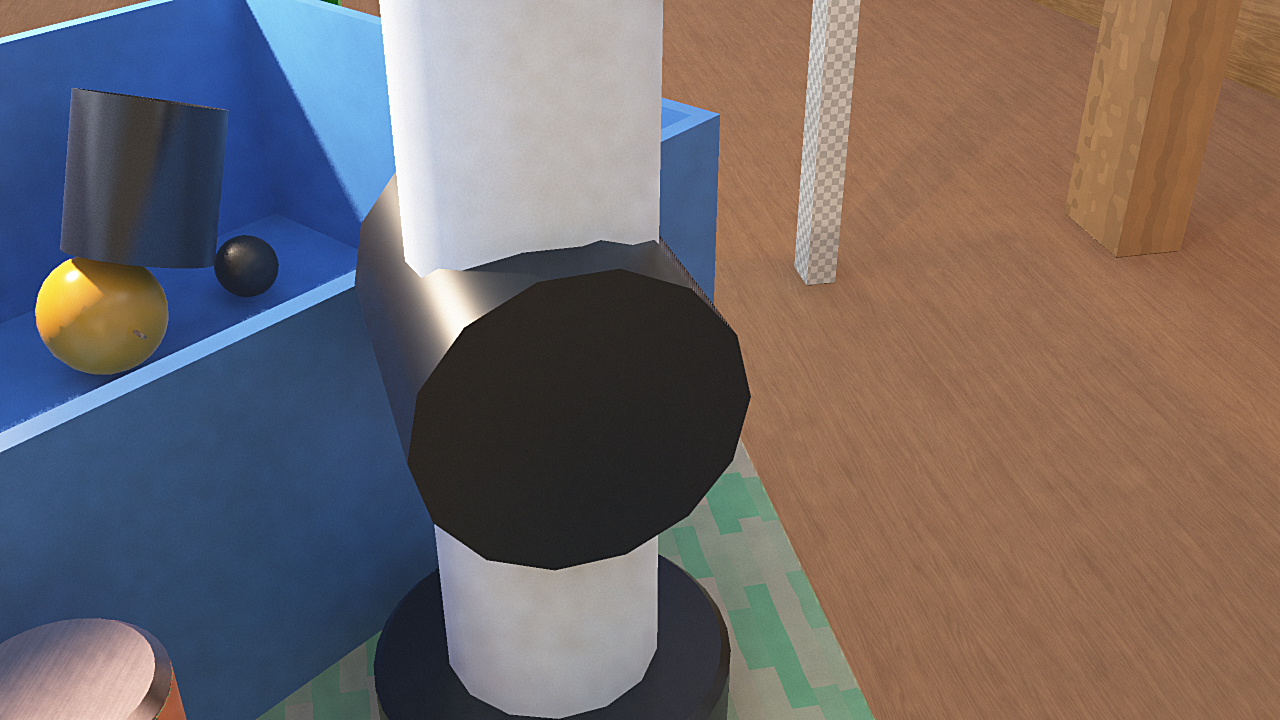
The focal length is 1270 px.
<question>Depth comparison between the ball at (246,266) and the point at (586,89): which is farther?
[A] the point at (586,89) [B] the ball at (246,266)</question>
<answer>B</answer>
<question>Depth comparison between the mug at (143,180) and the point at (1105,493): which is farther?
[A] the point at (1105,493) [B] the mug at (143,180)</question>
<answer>A</answer>
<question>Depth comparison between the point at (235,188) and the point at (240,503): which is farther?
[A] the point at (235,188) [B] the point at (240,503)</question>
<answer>A</answer>
